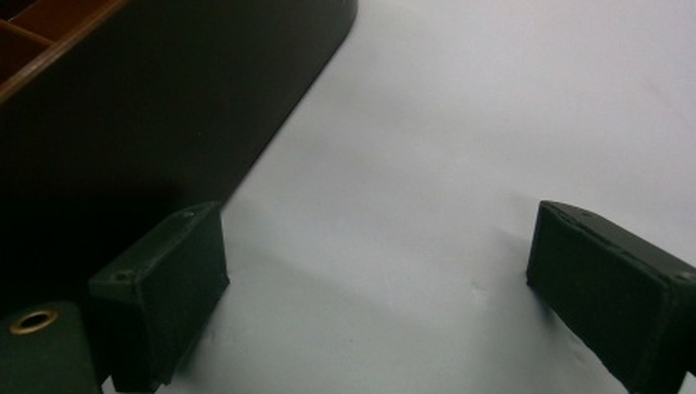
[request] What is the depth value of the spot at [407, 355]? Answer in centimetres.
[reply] I'd say 11.5 cm.
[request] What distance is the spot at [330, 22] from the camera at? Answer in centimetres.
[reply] It's roughly 16.9 cm from the lens.
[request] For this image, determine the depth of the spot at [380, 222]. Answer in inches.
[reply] The spot at [380, 222] sits about 5.4 in away.
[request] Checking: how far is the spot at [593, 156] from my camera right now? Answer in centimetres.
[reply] About 14.6 cm from the camera.
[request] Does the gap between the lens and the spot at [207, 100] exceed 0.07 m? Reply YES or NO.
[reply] YES
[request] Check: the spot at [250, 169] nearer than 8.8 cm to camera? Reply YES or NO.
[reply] NO
